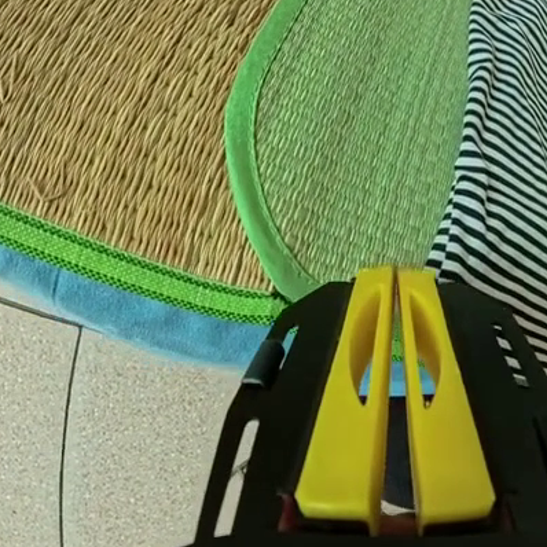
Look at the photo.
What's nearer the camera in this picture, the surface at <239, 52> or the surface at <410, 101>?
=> the surface at <239, 52>
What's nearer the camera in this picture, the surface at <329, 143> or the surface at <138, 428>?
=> the surface at <329, 143>
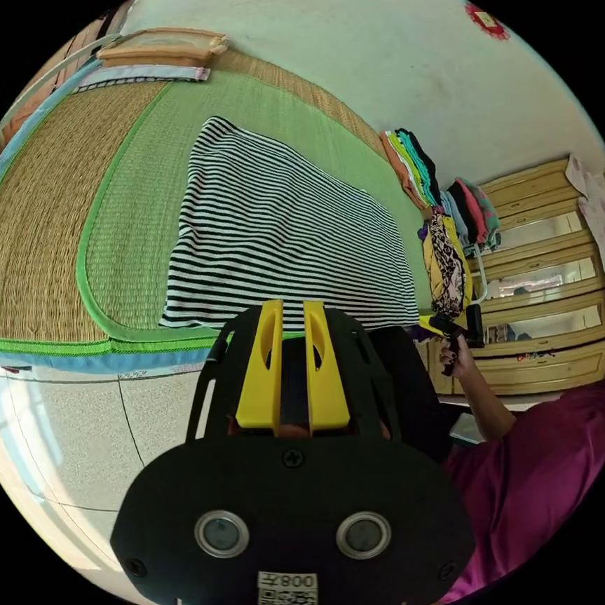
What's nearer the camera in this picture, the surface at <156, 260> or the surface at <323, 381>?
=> the surface at <323, 381>
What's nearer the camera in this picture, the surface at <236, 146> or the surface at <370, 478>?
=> the surface at <370, 478>
